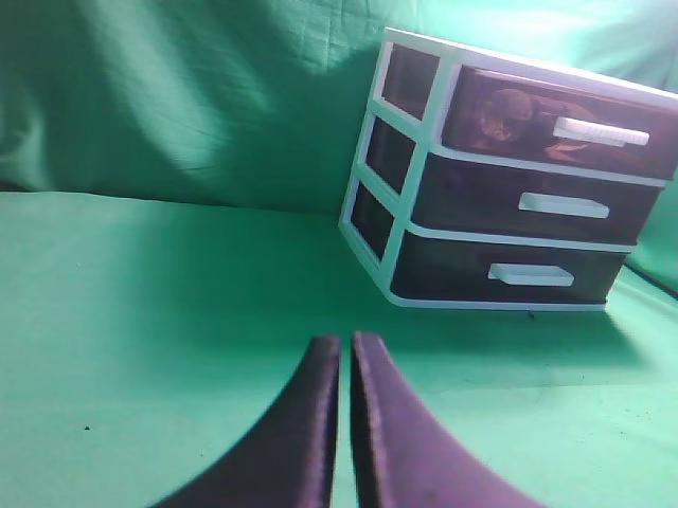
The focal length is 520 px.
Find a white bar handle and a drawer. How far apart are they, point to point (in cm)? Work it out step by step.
White bar handle: at (568, 127), depth ≈ 55.7 cm
Drawer: at (502, 115), depth ≈ 54.8 cm
Gap across the image ≈ 7.3 cm
Depth gap = 55.7 - 54.8 = 0.9 cm
Total distance = sqrt(gap across the image^2 + depth gap^2) = sqrt(7.3^2 + 0.9^2) = 7.4 cm
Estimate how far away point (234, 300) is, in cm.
55.8
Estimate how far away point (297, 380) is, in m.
0.093
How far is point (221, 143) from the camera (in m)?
0.727
